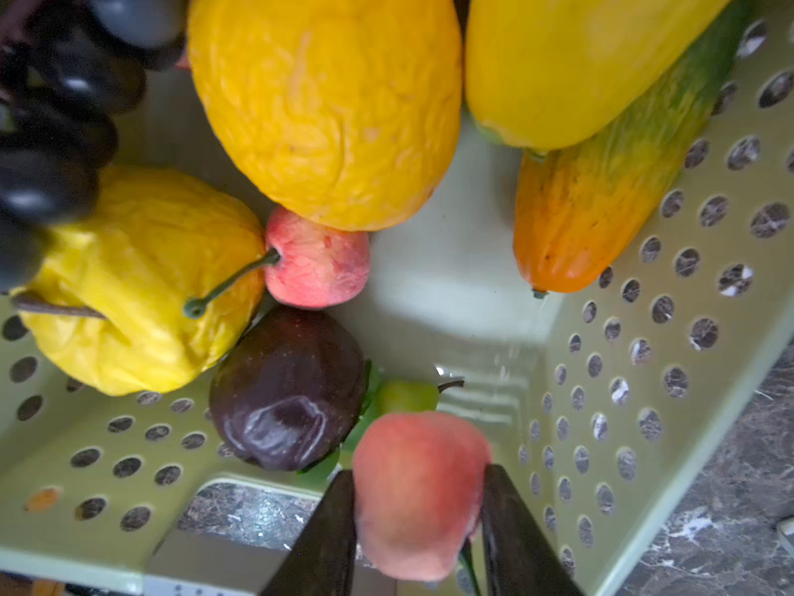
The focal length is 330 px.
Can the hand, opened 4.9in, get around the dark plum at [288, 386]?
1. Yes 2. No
1.

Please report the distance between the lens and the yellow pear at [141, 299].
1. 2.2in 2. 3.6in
2.

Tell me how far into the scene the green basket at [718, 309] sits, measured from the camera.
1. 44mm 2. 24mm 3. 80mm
3.

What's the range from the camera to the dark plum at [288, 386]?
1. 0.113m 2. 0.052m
1.

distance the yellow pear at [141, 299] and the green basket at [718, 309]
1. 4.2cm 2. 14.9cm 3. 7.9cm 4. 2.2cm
2.

